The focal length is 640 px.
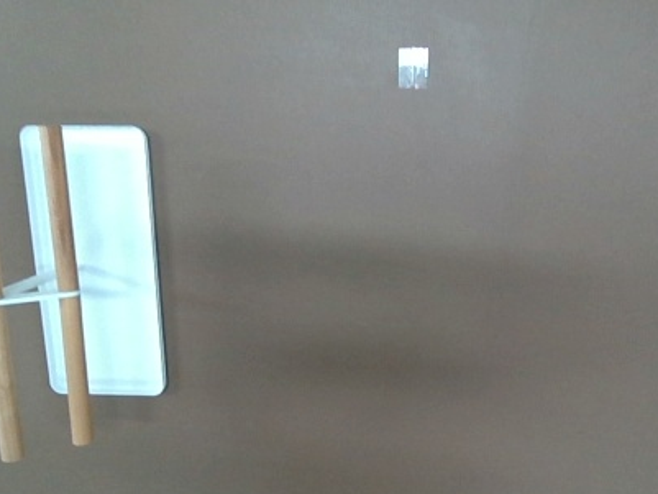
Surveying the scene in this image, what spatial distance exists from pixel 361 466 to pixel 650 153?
38.2 cm

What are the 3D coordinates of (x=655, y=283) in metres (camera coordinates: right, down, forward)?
(0.287, 0.031, 0.534)

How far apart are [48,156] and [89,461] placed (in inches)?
12.44

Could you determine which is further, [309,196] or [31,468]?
[31,468]

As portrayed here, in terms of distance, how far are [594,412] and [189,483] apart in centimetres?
39.1

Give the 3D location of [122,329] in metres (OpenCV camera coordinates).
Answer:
(-0.185, 0.075, 0.586)

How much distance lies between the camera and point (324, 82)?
534mm

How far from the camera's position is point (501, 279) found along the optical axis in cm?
54.8

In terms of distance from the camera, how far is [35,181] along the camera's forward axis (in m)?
0.570

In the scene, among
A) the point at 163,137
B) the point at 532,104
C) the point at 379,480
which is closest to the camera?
the point at 532,104

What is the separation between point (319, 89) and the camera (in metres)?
0.536

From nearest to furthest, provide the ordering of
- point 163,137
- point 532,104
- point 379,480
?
point 532,104 → point 163,137 → point 379,480

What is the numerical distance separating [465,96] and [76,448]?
48.6 centimetres

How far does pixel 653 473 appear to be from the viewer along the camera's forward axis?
56.5cm

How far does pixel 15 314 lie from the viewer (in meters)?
0.600

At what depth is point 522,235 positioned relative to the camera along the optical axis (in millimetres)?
539

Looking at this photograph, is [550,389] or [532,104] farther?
[550,389]

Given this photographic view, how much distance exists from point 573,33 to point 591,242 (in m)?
0.172

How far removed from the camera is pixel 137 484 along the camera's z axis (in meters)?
0.621

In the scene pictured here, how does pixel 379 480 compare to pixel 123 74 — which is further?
pixel 379 480

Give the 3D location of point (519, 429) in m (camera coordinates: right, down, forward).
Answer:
(0.177, 0.170, 0.570)

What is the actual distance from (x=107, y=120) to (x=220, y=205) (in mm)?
117

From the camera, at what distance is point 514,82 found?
0.517 meters
